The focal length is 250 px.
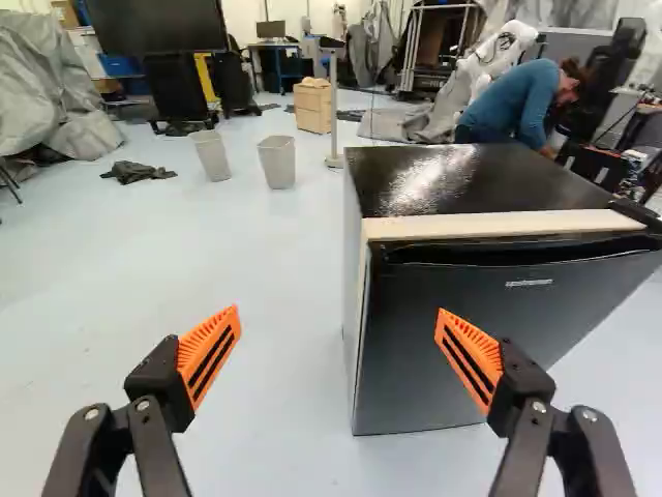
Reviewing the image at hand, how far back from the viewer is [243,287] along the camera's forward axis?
4.258 ft

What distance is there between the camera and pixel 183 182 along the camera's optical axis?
7.548ft

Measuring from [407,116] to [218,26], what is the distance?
259.6cm

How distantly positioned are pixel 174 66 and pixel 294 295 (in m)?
3.68

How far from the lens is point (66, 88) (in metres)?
2.56

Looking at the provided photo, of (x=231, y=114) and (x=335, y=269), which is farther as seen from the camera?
(x=231, y=114)

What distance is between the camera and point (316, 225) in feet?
5.70

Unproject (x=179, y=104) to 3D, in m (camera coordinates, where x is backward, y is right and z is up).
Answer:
(-3.420, -2.269, 2.168)

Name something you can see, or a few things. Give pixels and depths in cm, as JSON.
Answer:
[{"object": "fridge", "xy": [414, 342], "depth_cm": 44.3}, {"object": "wooden box", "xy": [311, 106], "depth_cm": 315.9}]

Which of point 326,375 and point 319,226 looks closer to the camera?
point 326,375

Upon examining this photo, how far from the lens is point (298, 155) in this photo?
280.7 centimetres

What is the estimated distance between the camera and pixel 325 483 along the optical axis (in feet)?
2.33

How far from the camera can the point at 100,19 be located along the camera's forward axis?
8.445 feet

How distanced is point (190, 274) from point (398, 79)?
576.4 centimetres

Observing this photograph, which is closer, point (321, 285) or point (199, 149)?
point (321, 285)

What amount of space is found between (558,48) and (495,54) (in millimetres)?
1144

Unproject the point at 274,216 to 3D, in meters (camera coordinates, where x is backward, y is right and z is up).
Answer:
(-1.824, -0.491, 0.307)

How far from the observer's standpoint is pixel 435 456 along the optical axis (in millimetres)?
767
